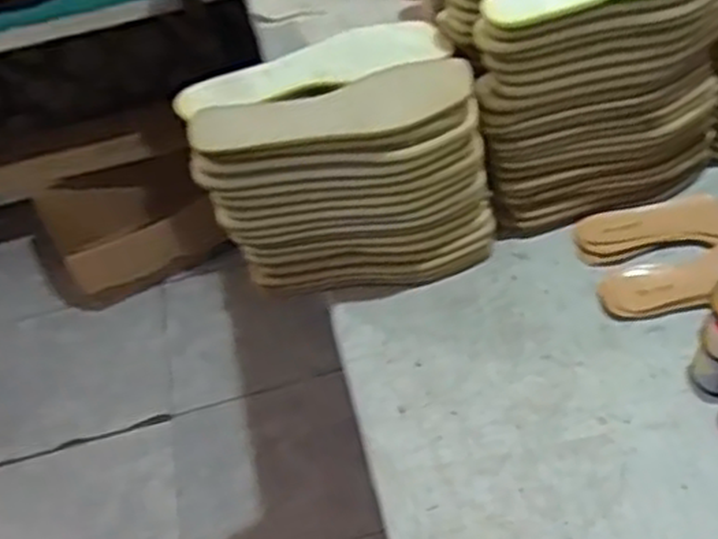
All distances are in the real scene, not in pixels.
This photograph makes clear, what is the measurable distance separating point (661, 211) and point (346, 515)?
0.970 m

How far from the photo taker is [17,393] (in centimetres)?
183.5

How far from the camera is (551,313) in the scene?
77.4 cm

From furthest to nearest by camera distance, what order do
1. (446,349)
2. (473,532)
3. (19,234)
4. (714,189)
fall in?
(19,234) > (714,189) > (446,349) > (473,532)

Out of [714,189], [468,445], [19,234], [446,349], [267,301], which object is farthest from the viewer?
[19,234]

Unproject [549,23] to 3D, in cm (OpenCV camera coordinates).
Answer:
(16.7, -20.9, 71.7)

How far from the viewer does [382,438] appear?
700 millimetres

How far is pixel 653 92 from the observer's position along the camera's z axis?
29.92 inches

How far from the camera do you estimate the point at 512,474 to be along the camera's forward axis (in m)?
0.657

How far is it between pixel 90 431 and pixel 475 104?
1294mm

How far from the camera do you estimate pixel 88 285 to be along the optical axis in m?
1.924

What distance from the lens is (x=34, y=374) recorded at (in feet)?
6.134

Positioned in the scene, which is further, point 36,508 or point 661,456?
point 36,508

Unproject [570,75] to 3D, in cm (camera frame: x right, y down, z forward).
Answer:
(19.5, -17.5, 74.7)

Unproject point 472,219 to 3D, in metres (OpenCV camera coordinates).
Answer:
(0.115, -0.049, 0.812)

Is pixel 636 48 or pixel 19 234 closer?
pixel 636 48

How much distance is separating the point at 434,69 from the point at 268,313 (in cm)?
118.3

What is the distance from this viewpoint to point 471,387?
72.5 centimetres

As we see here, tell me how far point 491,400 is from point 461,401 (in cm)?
2.7

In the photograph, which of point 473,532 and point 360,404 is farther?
point 360,404

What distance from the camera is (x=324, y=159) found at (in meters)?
0.726

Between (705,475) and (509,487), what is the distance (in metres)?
0.163

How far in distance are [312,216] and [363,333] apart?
118 millimetres
